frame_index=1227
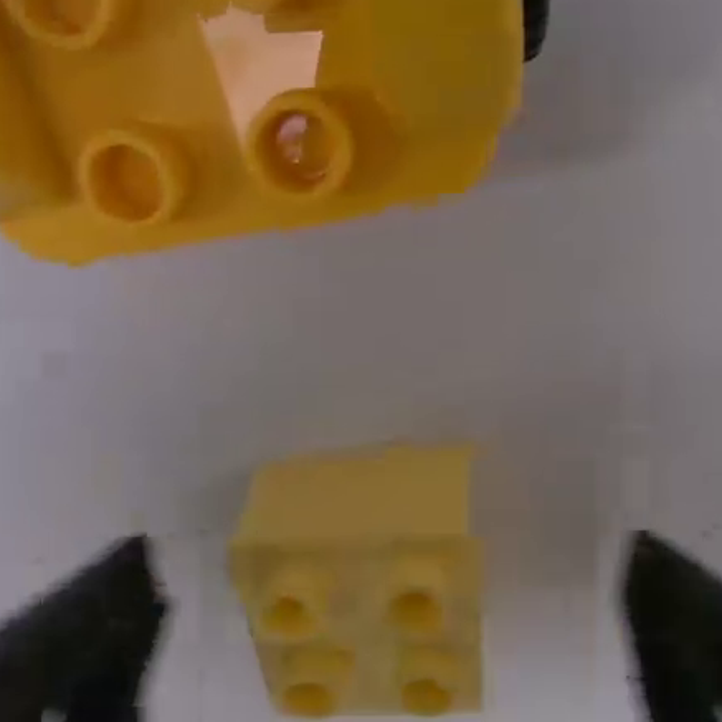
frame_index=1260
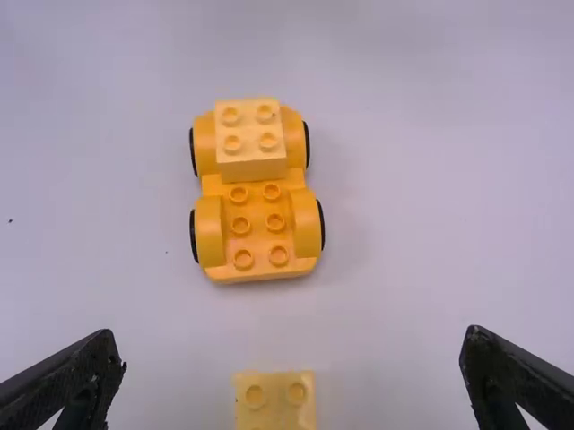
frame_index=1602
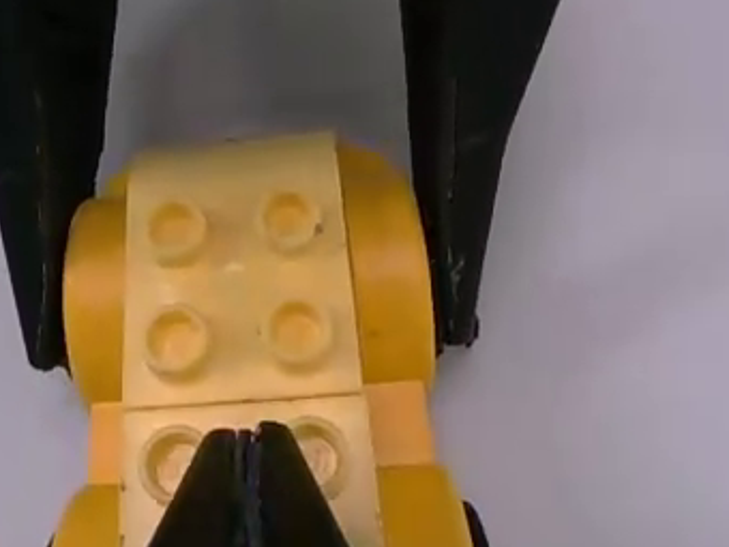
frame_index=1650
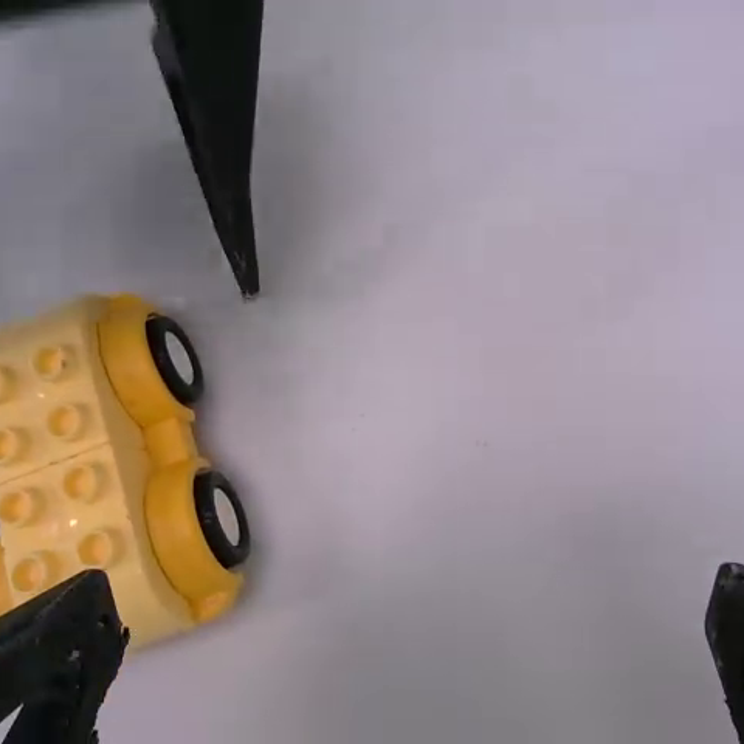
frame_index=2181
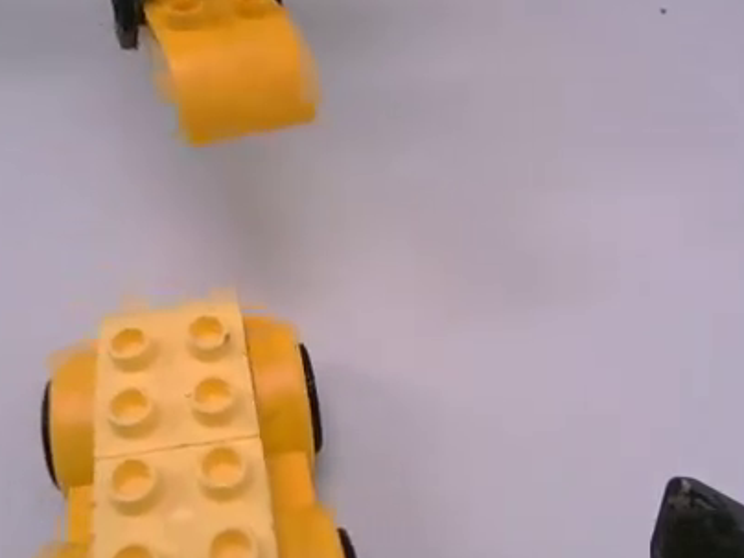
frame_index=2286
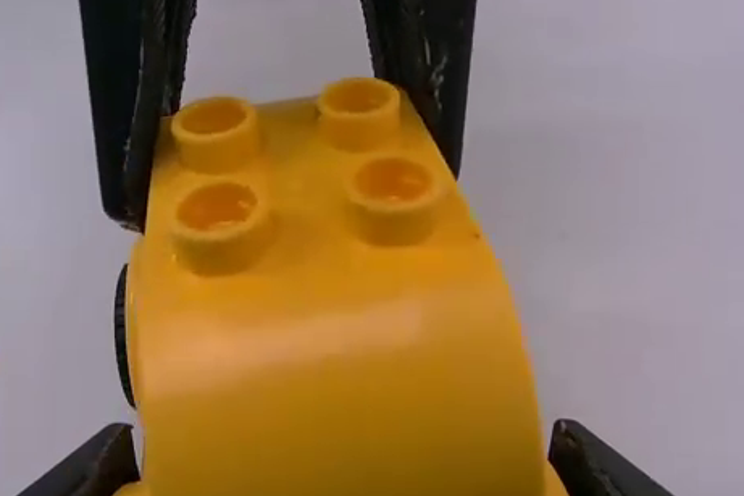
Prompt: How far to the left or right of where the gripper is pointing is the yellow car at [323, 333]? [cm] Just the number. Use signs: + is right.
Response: -0.2

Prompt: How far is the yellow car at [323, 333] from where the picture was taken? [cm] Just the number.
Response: 5.6

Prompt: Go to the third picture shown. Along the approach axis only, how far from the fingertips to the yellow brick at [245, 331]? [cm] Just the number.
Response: 2.6

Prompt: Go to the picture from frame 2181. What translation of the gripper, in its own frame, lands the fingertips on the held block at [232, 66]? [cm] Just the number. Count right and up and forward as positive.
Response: (-1.6, 4.0, 9.8)

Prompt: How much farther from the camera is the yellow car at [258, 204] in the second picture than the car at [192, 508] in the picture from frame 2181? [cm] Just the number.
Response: 4.1

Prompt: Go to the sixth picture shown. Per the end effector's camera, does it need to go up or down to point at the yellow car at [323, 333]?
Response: up

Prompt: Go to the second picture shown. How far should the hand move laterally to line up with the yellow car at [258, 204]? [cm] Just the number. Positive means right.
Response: -1.5

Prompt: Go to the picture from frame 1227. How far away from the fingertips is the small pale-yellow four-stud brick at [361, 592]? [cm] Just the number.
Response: 1.4

